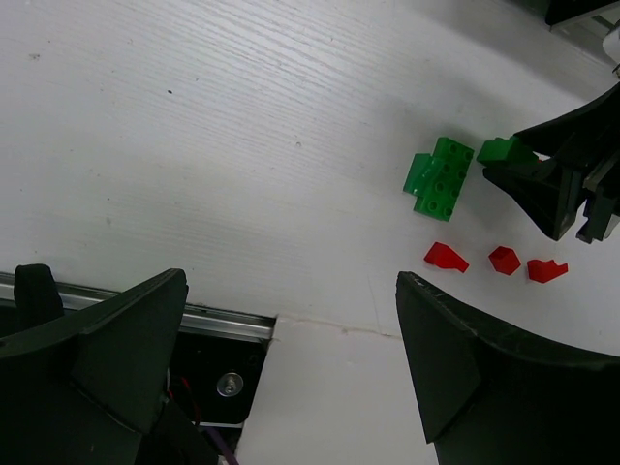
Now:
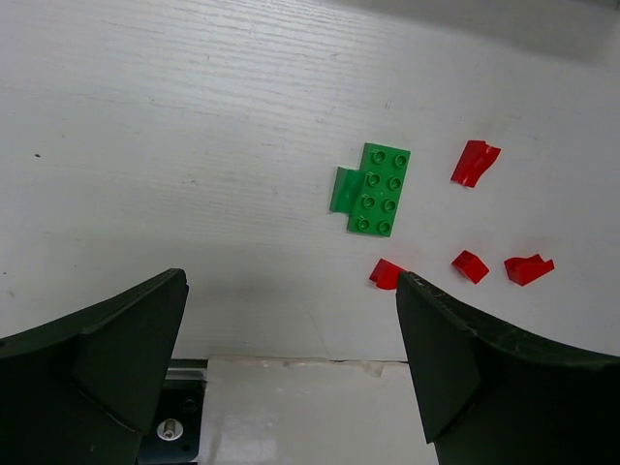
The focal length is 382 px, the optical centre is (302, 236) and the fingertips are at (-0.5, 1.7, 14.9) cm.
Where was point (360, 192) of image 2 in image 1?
[433, 177]
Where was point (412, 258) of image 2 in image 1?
[459, 245]
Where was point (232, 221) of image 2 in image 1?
[320, 186]
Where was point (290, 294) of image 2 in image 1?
[355, 264]
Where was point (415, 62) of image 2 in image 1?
[483, 79]
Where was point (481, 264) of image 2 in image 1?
[516, 258]
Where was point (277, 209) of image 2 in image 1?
[361, 182]
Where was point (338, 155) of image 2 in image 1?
[417, 143]
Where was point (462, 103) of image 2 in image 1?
[513, 119]
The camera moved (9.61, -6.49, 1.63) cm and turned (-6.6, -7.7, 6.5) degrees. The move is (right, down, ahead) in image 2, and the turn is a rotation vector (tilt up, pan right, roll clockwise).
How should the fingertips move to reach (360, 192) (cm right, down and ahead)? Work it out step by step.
Same point in image 1: (433, 177)
Lens distortion: small
Corrected for the turn = (433, 177) rotated by (6.6, 7.7, -6.5) degrees = (487, 107)
Parallax in x = 487 − 360 = 127 px
Pixels from centre = 487 − 302 = 185 px
Depth = (focal length × move right − pixels from centre × move ahead) ÷ parallax = (382 × 9.61 − 185 × 1.63) ÷ 127 = (3671.02 − 301.55) ÷ 127 = 3369.47 ÷ 127 = 26.5 cm
Right of the camera = (x − centre x) × depth ÷ focal length = (360 − 302) × 26.5 ÷ 382 = 4.0 cm
Down from the camera = (y − centre y) × depth ÷ focal length = (192 − 236) × 26.5 ÷ 382 = -3.1 cm
From the fingertips = (right, down, depth) − fingertips = (4.0, -3.1, 26.5) − (-0.5, 1.7, 14.9) = (4.5, -4.8, 11.6) cm
Between the fingers? no
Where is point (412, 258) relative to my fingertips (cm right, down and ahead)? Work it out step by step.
Same point in image 1: (459, 245)
Lens distortion: small
Corrected for the turn = (459, 245) rotated by (6.6, 7.7, -6.5) degrees = (522, 178)
Parallax in x = 522 − 412 = 110 px
Pixels from centre = 522 − 302 = 220 px
Depth = (focal length × move right − pixels from centre × move ahead) ÷ parallax = (382 × 9.61 − 220 × 1.63) ÷ 110 = (3671.02 − 358.6) ÷ 110 = 3312.42 ÷ 110 = 30.1 cm
Right of the camera = (x − centre x) × depth ÷ focal length = (412 − 302) × 30.1 ÷ 382 = 8.7 cm
Down from the camera = (y − centre y) × depth ÷ focal length = (258 − 236) × 30.1 ÷ 382 = 1.7 cm
From the fingertips = (right, down, depth) − fingertips = (8.7, 1.7, 30.1) − (-0.5, 1.7, 14.9) = (9.2, 0.0, 15.2) cm
Between the fingers? no
